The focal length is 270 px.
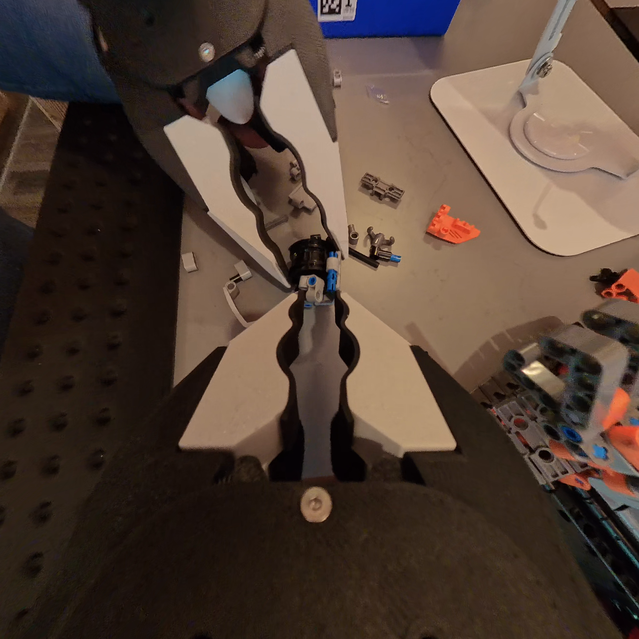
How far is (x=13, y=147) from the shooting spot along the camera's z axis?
1607mm

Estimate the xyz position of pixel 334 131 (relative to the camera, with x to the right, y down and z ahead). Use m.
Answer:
(0.008, -0.095, 0.135)

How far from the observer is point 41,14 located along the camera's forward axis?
0.574 ft

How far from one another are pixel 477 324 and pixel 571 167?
0.184 metres

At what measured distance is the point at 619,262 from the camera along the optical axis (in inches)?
8.56

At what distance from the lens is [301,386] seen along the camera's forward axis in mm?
180

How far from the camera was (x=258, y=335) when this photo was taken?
99 millimetres

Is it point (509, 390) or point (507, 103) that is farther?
point (507, 103)

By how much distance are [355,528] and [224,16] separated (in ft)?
0.591

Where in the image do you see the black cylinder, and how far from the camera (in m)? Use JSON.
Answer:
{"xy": [306, 259], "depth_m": 0.161}

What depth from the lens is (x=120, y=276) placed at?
0.179 m

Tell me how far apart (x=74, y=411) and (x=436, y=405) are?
18.9 centimetres

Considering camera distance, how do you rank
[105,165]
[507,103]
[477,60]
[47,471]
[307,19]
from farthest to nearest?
[477,60], [507,103], [105,165], [47,471], [307,19]

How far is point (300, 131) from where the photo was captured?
134 mm

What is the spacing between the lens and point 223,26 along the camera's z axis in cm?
11.2

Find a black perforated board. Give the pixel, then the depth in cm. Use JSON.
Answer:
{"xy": [86, 311], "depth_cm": 17.1}

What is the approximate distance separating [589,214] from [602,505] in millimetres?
227

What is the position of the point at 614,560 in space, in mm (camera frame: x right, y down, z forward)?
(136, 111, 123)

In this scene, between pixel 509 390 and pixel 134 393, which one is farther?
pixel 509 390
